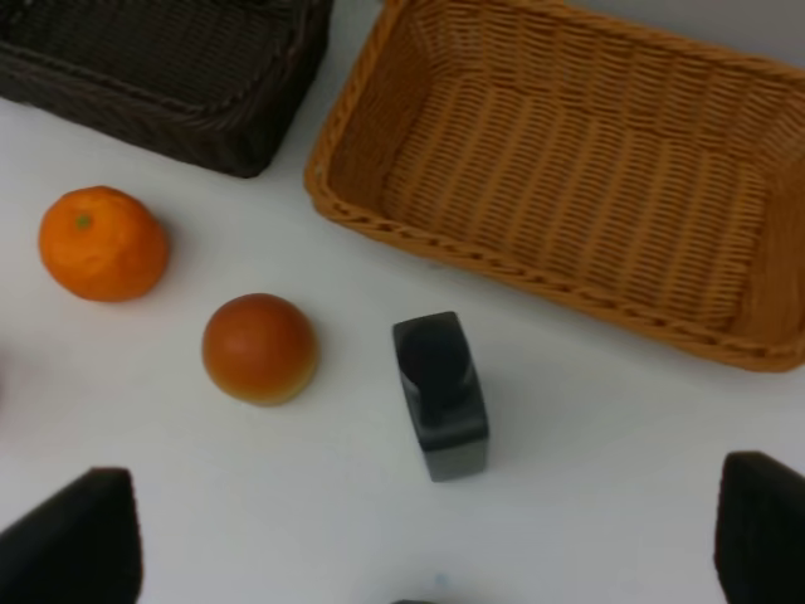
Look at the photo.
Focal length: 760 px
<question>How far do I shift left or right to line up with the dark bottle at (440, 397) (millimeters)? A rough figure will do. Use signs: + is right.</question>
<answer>13</answer>
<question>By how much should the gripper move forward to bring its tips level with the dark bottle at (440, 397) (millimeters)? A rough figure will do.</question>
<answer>190</answer>
